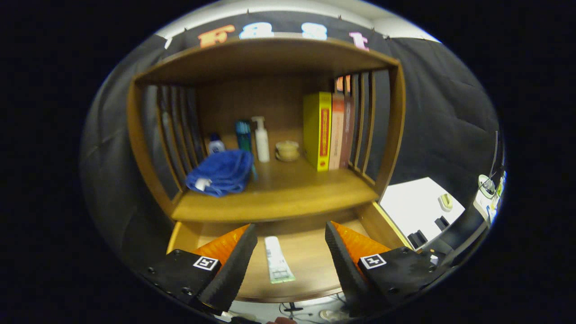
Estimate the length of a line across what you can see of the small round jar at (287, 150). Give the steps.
Real size ≈ 10.0 cm
Edge pixels: (275, 152), (299, 150)
Size in the image = √((299 - 275)² + (152 - 150)²) = 24 px
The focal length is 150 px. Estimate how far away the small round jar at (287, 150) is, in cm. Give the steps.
Depth = focal length × real size / size in the image = 150 × 10.0 / 24 = 62.5 cm
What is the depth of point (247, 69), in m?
0.363
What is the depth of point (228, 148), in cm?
59.9
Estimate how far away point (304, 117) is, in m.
0.542
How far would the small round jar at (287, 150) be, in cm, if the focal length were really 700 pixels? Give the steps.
Depth = focal length × real size / size in the image = 700 × 10.0 / 24 = 291.7 cm
